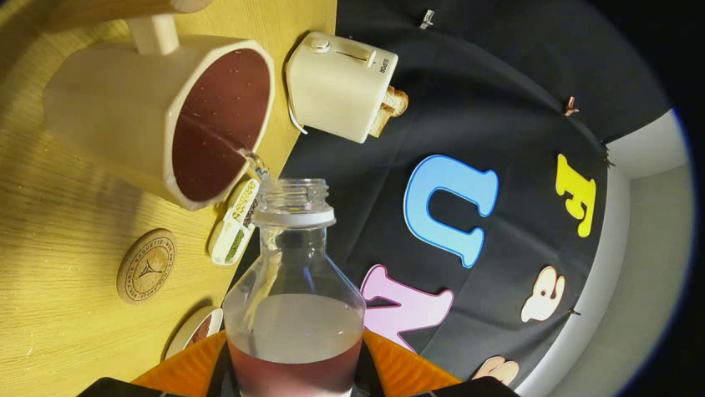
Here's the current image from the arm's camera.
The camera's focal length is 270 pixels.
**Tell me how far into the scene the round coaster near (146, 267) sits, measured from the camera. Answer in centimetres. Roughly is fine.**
about 18 centimetres

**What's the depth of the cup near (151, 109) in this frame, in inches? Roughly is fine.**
about 2 inches

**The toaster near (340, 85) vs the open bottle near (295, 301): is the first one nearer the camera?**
no

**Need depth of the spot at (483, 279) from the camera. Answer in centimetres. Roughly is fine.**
about 72 centimetres

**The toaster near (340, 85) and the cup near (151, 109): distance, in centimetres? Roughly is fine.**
about 33 centimetres

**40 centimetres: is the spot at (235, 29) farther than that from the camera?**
no

